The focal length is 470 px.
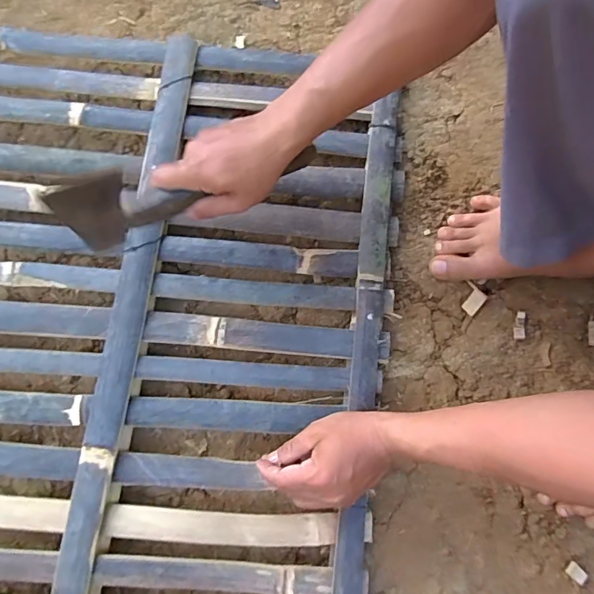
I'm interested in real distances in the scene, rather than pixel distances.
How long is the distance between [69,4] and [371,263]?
569 mm

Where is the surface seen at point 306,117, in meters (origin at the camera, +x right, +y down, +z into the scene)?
(0.009, -0.160, 0.416)

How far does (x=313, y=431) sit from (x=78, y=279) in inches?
12.57

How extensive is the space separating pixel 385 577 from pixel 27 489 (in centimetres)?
40.6

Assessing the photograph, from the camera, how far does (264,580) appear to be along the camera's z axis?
19.20 inches

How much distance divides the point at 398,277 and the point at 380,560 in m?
0.32

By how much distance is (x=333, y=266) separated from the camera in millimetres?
554

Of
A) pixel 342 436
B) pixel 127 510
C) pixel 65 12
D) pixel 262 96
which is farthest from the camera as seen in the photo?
pixel 65 12

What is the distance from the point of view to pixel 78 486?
1.623 feet

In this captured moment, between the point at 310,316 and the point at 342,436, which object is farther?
the point at 310,316

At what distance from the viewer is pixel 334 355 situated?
0.53m

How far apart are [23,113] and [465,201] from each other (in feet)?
1.83

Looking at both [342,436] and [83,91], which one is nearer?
[342,436]

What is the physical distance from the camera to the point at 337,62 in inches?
15.74

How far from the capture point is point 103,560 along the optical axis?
0.49 metres

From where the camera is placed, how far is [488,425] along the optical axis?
38.6 centimetres

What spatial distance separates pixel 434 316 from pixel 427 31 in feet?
1.04

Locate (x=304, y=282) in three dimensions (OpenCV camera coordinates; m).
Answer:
(0.009, -0.018, 0.575)

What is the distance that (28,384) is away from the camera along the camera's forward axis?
1.871 ft

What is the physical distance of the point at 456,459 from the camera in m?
0.40

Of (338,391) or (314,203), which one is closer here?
(338,391)

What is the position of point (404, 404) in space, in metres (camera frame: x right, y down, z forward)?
(0.128, 0.128, 0.556)

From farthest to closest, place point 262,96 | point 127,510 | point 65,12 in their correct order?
1. point 65,12
2. point 262,96
3. point 127,510
